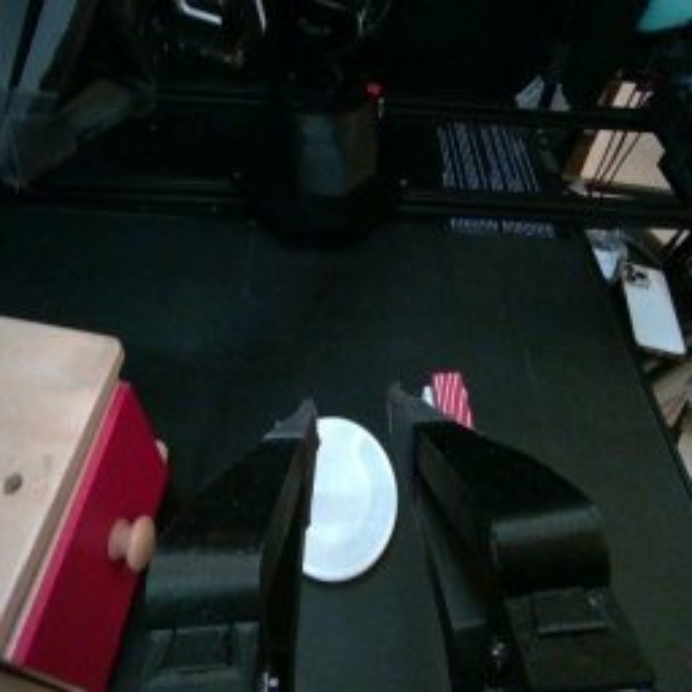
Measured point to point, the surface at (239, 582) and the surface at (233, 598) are 2 millimeters apart.
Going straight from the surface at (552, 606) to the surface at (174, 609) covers 65 millimeters.
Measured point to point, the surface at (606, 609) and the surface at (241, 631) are 65 millimeters apart.
